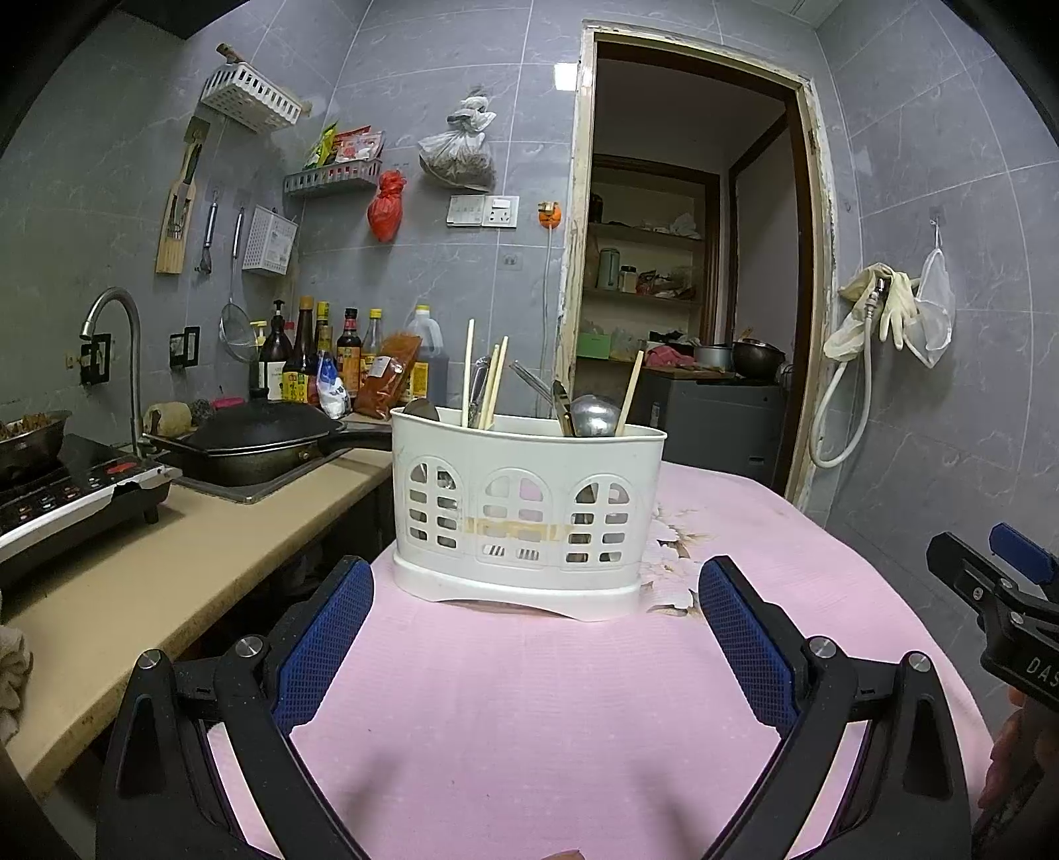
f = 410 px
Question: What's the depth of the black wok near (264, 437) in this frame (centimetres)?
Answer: Approximately 48.7 cm

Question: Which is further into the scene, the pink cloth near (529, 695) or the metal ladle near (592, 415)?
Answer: The metal ladle

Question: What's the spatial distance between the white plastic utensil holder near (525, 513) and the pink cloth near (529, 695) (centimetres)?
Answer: Approximately 10.9 cm

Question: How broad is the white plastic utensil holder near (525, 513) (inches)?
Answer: Approximately 6.9 in

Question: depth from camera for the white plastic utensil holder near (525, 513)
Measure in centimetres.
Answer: Approximately 24.6 cm

